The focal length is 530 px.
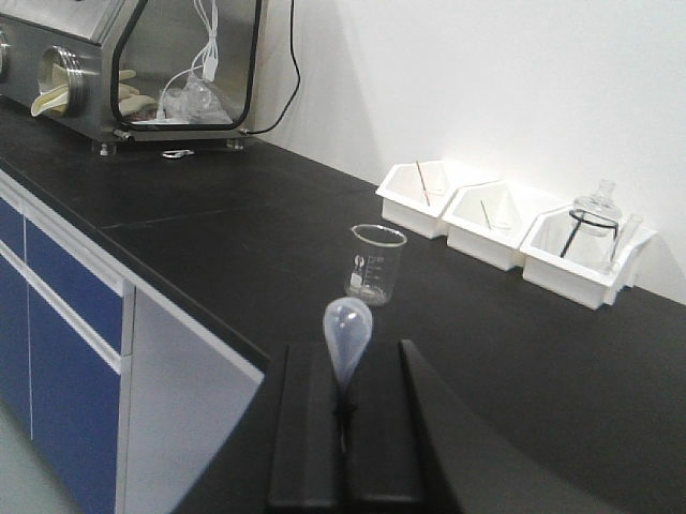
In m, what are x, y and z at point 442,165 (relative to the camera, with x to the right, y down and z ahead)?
(0.230, -0.179, 1.236)

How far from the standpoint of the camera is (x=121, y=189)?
3.318ft

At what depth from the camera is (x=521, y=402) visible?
1.966 feet

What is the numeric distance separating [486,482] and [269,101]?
5.288ft

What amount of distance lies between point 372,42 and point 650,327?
90.2 cm

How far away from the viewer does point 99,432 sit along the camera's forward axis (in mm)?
1002

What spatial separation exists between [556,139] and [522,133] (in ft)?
0.240

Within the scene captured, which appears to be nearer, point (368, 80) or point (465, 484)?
point (465, 484)

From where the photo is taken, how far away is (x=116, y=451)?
3.160ft

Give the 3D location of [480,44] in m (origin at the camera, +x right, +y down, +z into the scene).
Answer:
(0.297, -0.430, 1.153)

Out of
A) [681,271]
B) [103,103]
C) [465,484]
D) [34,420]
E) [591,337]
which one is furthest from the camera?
[34,420]

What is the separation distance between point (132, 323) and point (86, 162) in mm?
436

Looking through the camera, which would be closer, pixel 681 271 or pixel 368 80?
pixel 681 271

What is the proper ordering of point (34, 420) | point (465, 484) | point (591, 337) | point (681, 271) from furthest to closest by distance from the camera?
point (34, 420) → point (681, 271) → point (591, 337) → point (465, 484)

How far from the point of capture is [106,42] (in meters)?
1.097

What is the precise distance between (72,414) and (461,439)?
3.906 feet

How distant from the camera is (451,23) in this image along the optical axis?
118.9cm

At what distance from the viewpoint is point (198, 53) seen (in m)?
1.319

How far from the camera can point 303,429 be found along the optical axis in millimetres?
87

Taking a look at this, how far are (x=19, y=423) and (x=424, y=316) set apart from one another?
1.225m

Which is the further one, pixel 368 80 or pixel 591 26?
pixel 368 80

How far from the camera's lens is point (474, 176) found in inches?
47.19

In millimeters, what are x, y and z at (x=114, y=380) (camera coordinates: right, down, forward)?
(-400, 243, 925)
